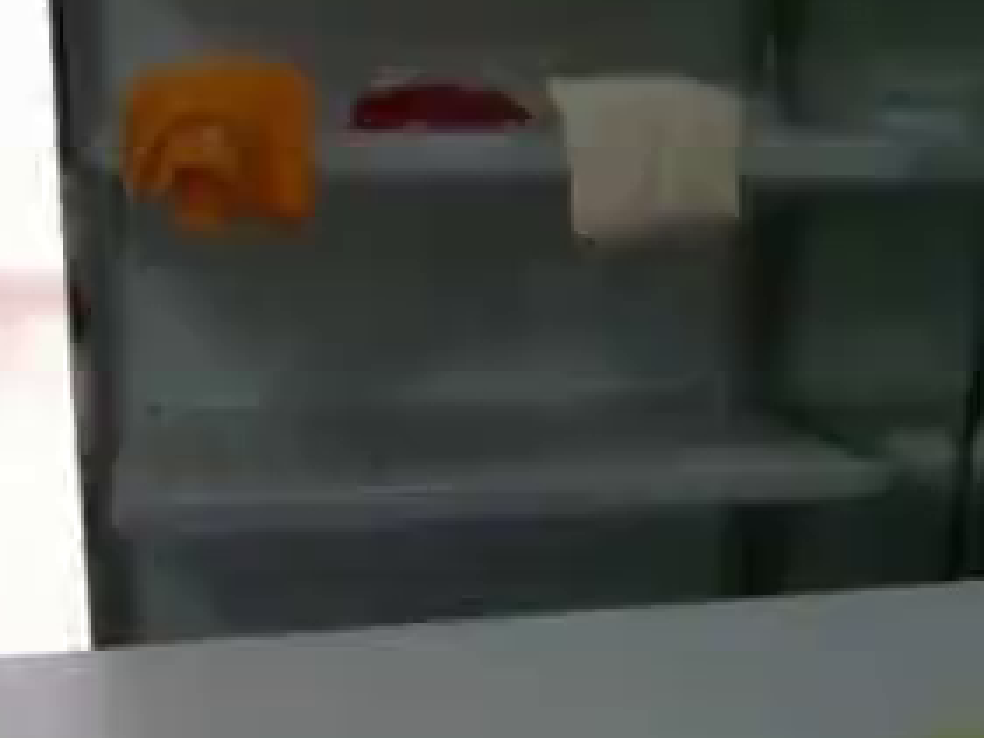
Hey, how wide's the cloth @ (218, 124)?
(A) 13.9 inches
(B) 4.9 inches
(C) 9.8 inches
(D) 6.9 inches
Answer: D
